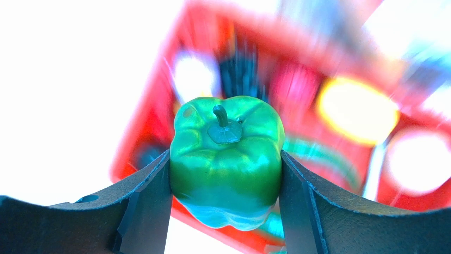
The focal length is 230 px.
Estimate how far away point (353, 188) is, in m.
0.35
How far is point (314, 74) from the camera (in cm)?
33.9
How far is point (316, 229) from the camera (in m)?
0.08
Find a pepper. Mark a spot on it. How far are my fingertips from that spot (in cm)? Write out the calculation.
Where the fingertips would meet: at (227, 158), depth ≈ 14.9 cm
Pepper: at (224, 159), depth ≈ 11.4 cm
Forward = object depth − fingertip depth = 11.4 − 14.9 = -3.5 cm
Right of the fingertips ≈ -0.1 cm
Down from the fingertips ≈ -0.4 cm
Total distance = √(forward² + right² + down²) = √((-3.5)² + (-0.1)² + (-0.4)²) = 3.5 cm
